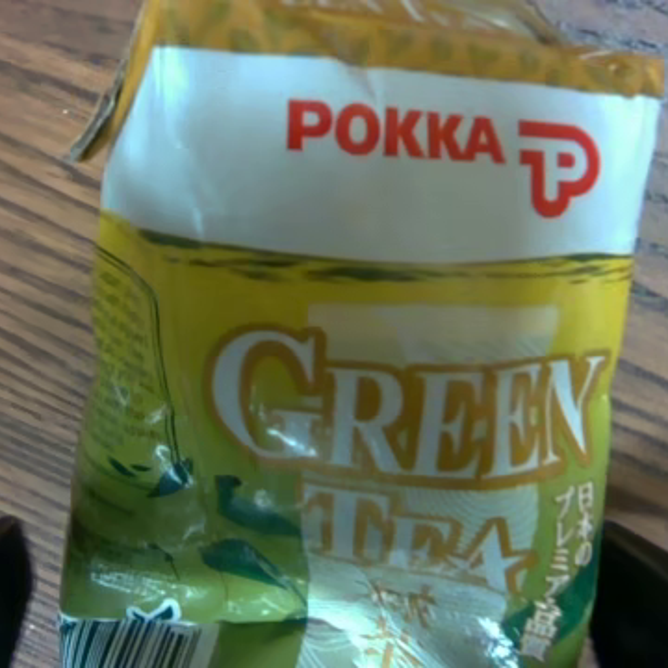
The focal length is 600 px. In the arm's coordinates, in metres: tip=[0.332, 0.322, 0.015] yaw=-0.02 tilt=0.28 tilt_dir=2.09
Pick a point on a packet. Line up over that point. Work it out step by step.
Packet: at (379, 164)
Going straight down, the gripper lands at: (301, 552)
Error right in the picture ≈ 0.011 m
Error up in the picture ≈ 0.056 m
Picture right, in the arm's axes = (cos(yaw), sin(yaw)) = (cos(-0.02), sin(-0.02)) = (1.000, -0.020)
Picture up, in the arm's axes = (-sin(yaw), cos(yaw)) = (0.020, 1.000)
Move = error right * picture right + error up * picture up = 0.011 * (1.000, -0.020) + 0.056 * (0.020, 1.000) = (0.012, 0.056) m
Goal = tip + move = (0.332, 0.322) + (0.012, 0.056) = (0.344, 0.378) m
Distance to move = sqrt(0.012^2 + 0.056^2) = 0.057 m
Lined up before the move (within 0.02 m)? 0.057 >= 0.02, so no
